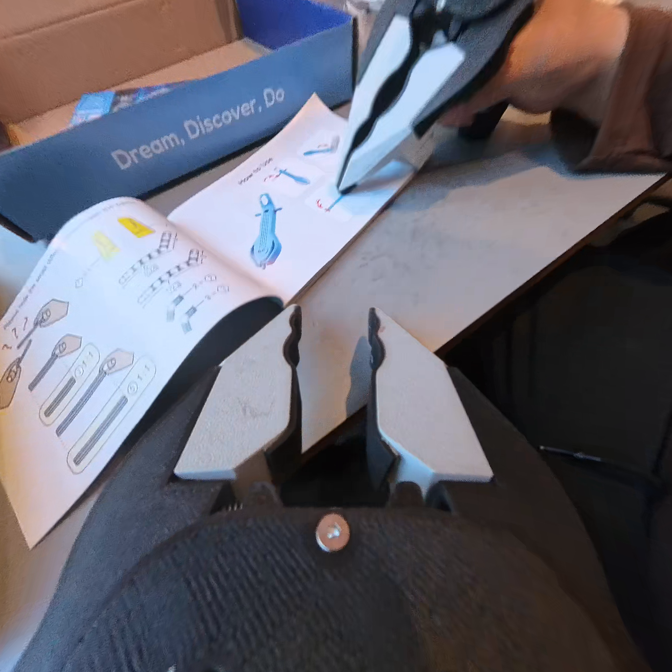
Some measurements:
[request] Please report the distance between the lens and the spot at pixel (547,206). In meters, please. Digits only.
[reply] 0.212
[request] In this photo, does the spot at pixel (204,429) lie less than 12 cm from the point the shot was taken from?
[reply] Yes
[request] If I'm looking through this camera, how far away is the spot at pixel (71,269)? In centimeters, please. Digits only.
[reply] 16.2
